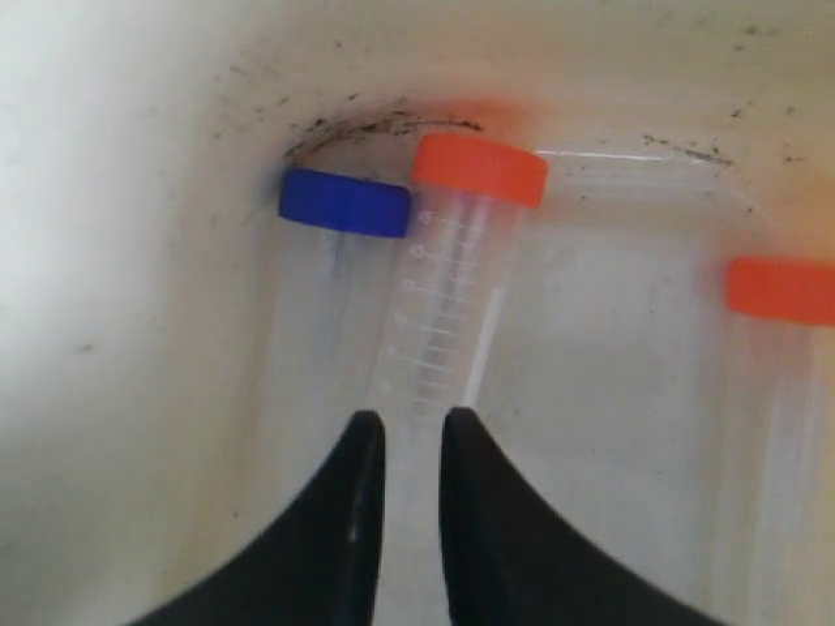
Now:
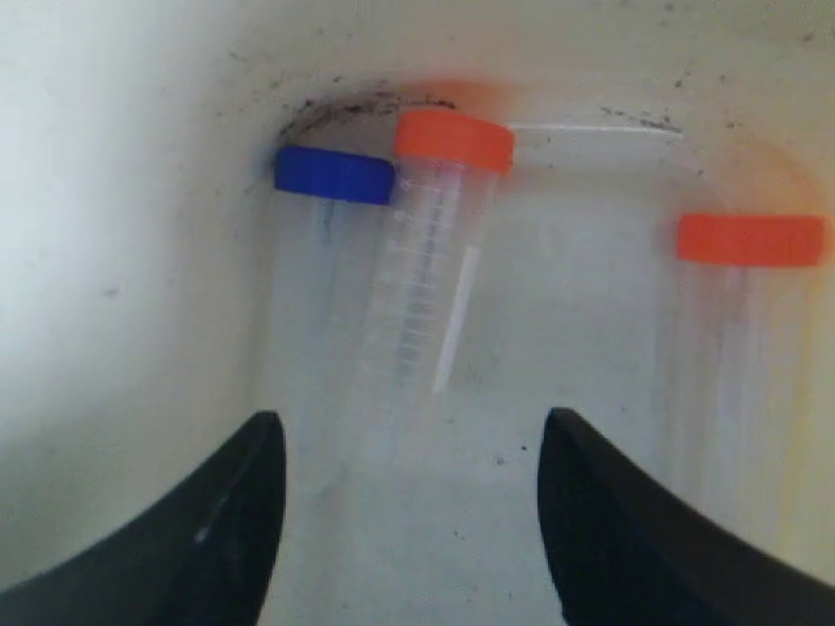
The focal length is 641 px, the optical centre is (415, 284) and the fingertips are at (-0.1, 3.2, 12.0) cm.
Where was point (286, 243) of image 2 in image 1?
[290, 276]
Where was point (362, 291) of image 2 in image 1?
[373, 334]
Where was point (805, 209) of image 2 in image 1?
out of view
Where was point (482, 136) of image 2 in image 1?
[514, 167]
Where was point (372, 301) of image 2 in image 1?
[384, 347]
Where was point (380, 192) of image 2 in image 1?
[395, 223]
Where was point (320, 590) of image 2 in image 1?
out of view
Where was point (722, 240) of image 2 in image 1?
[778, 292]
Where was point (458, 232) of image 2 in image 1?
[482, 273]
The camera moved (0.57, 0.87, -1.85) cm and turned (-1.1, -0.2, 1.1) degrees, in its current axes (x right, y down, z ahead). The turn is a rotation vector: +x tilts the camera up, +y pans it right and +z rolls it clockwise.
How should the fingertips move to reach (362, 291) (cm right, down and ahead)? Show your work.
Same point in image 1: (373, 334)
Lens distortion: small
Without the rotation = (373, 334) rotated by (1.1, 0.2, -1.1) degrees = (376, 322)
Shift in y = 322 - 291 = 31 px
Pixels from centre = 322 - 284 = 38 px
Depth = (focal length · move down - pixels from centre · move ahead) / shift = (641 · 0.87 - 38 · (-1.85)) / 31 = (557.67 - (-70.3)) / 31 = 627.97 / 31 = 20.3 cm
Right of the camera = (x - centre x) · depth / focal length = (362 - 415) · 20.3 / 641 = -1.7 cm
Down from the camera = (y - centre y) · depth / focal length = (291 - 284) · 20.3 / 641 = 0.2 cm
From the fingertips = (right, down, depth) - fingertips = (-1.7, 0.2, 20.3) - (-0.1, 3.2, 12.0) = (-1.6, -3.0, 8.3) cm
Between the fingers? no
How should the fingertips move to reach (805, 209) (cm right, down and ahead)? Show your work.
Same point in image 1: out of view, so can't triangulate
Estimated depth ≈ 17.3 cm
Right of the camera = (x - centre x) · depth / focal length = (805 - 415) · 17.3 / 641 = 10.5 cm
Down from the camera = (y - centre y) · depth / focal length = (209 - 284) · 17.3 / 641 = -2.0 cm
From the fingertips = (right, down, depth) - fingertips = (10.5, -2.0, 17.3) - (-0.1, 3.2, 12.0) = (10.6, -5.2, 5.3) cm
Between the fingers? no
